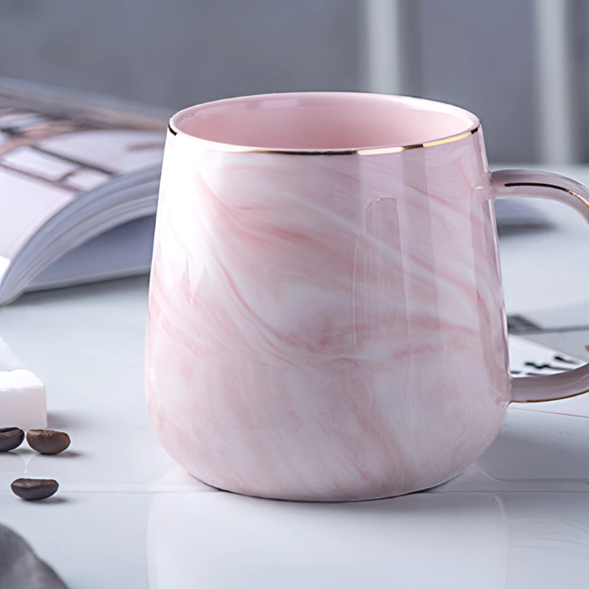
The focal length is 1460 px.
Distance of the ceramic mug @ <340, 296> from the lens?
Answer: 35.0 cm
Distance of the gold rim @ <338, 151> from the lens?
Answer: 34.4 cm
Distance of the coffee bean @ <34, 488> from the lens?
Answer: 38.5 cm
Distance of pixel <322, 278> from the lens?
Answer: 34.9 cm
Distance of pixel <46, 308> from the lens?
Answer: 53.6 cm
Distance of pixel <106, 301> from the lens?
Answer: 54.7 cm
